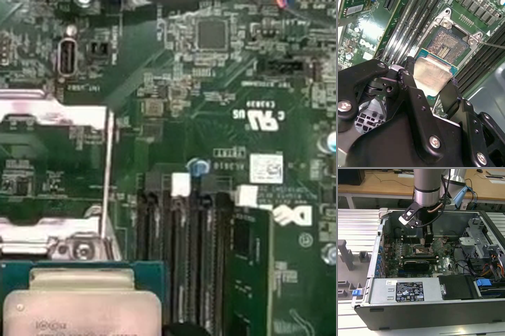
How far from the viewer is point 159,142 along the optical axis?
231mm

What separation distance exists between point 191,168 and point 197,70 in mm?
39

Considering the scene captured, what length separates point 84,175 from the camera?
0.225 m

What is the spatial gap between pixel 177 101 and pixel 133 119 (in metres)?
0.019

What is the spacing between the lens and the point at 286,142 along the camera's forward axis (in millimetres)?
240

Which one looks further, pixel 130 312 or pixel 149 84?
pixel 149 84

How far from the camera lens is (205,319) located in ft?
0.760

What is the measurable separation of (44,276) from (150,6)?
0.404ft

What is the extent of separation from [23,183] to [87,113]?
37 mm

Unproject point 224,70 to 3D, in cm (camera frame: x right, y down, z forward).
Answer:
(2.2, -3.9, 23.6)

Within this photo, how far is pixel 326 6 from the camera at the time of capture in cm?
24.3

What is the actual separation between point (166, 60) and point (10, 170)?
7.6cm

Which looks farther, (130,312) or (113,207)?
(113,207)

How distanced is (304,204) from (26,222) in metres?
0.110

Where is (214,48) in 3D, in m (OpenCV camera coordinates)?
(0.018, -0.048, 0.234)

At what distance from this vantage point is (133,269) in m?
0.165

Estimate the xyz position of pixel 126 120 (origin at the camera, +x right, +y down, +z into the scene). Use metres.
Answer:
(-0.017, -0.019, 0.228)

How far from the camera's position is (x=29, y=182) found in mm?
221

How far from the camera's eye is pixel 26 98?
0.714 feet

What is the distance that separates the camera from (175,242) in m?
0.228
